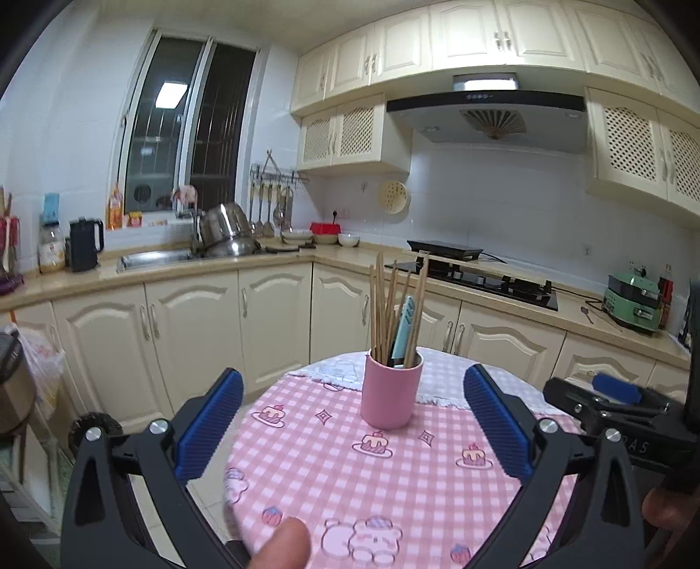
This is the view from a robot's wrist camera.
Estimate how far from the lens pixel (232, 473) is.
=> I'd estimate 24.8 centimetres.
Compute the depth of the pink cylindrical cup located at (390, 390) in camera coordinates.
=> Maybe 34.6 centimetres.
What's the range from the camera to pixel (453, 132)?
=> Roughly 121.0 centimetres from the viewpoint.
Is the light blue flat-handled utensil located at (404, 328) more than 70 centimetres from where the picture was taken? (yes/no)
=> No.
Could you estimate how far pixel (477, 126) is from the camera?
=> Roughly 104.4 centimetres from the viewpoint.
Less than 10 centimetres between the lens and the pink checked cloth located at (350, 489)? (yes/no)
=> No.
